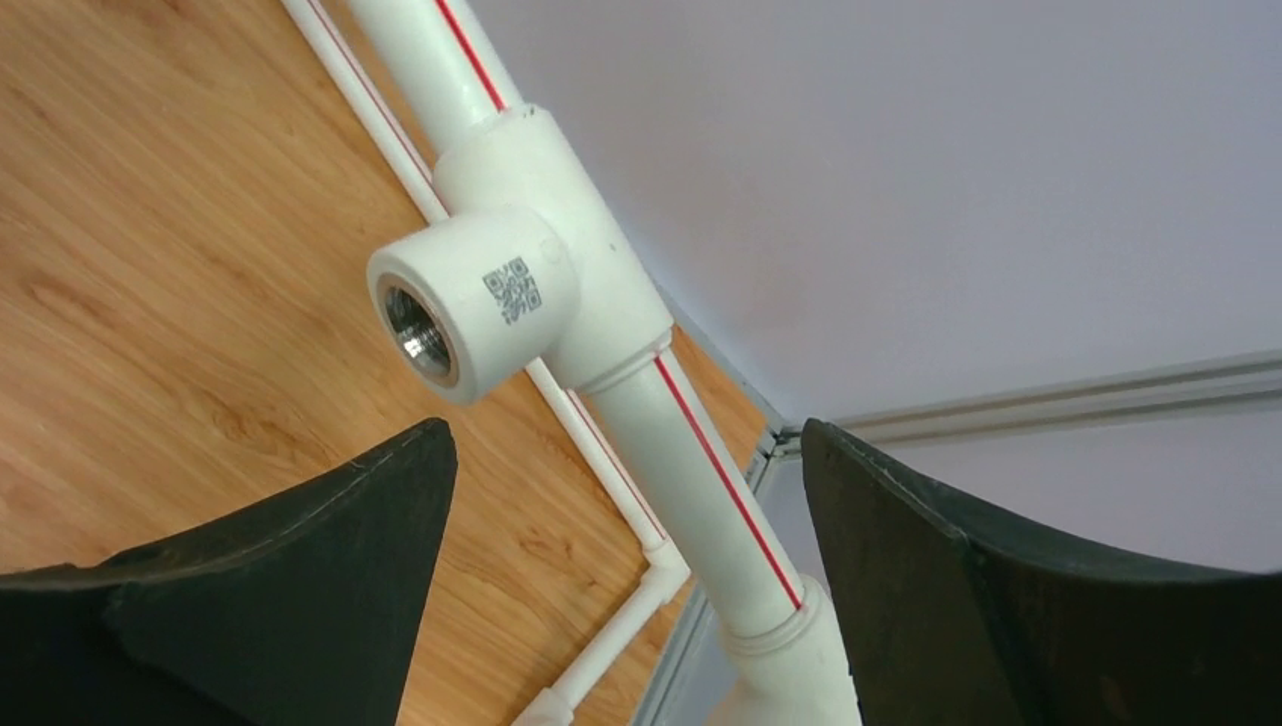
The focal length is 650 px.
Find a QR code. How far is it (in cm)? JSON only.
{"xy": [510, 283], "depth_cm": 13.4}
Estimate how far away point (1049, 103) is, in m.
0.416
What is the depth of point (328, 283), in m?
0.495
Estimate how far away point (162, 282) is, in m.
0.430
